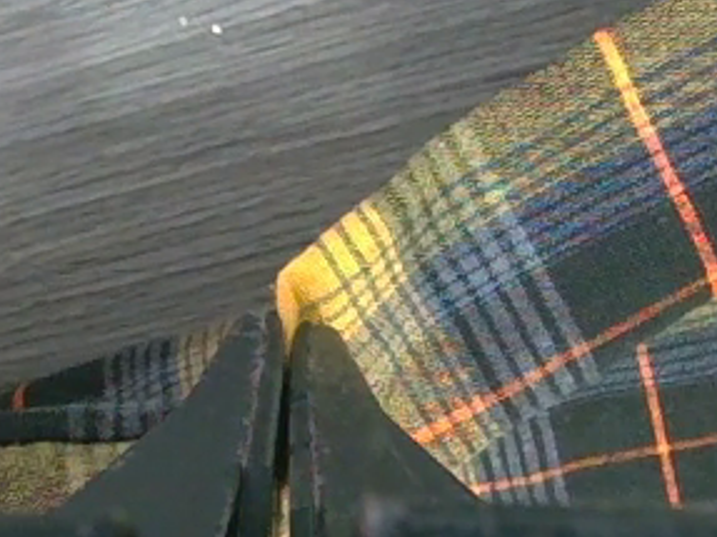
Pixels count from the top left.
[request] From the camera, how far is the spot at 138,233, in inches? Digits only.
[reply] 8.7
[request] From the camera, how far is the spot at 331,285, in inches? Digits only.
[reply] 6.4
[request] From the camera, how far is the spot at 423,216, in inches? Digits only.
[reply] 6.3
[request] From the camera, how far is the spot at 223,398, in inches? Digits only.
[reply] 4.3
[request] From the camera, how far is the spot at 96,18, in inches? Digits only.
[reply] 8.0
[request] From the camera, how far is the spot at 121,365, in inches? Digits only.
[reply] 9.0
